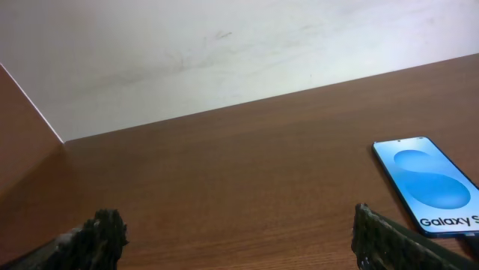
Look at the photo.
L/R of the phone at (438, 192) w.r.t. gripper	right
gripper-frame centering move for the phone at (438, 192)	22.2 cm right and 10.3 cm down
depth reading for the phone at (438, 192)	26.9 cm
